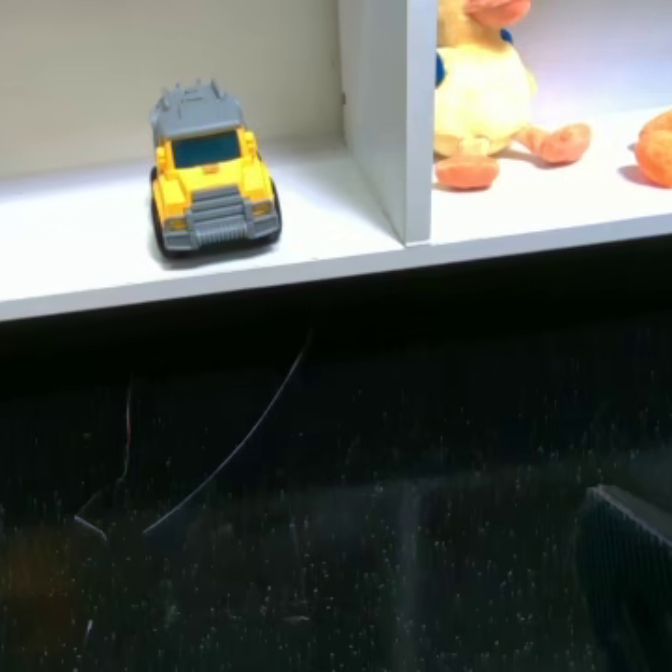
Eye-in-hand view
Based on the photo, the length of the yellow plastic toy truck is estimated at 3 inches.
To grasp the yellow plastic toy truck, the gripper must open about 2 inches.
